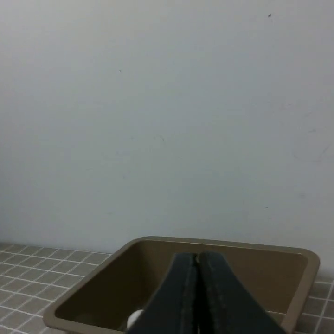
<question>How far does the camera sit from the box seen at [309, 264]?</question>
<answer>Around 0.542 metres.</answer>
<question>How far does the camera sit from the spot at pixel [94, 42]?</question>
<answer>Around 0.714 metres.</answer>
<question>How far does the camera sit from the spot at pixel [89, 314]?</question>
<answer>Around 0.592 metres.</answer>
<question>How far does the camera sit from the spot at pixel [28, 131]?</question>
<answer>Around 0.858 metres.</answer>
<question>How far does the camera sit from the spot at pixel [169, 145]?</question>
<answer>Around 0.718 metres.</answer>
<question>How far does the camera sit from the spot at pixel [153, 309]?</question>
<answer>Around 0.085 metres.</answer>
<question>Estimate, in the real 3D scene, the distance from the spot at pixel [153, 309] to the box seen at [309, 264].</question>
<answer>Around 0.505 metres.</answer>
<question>what depth is the spot at pixel [86, 308] at</question>
<answer>Around 0.588 metres.</answer>
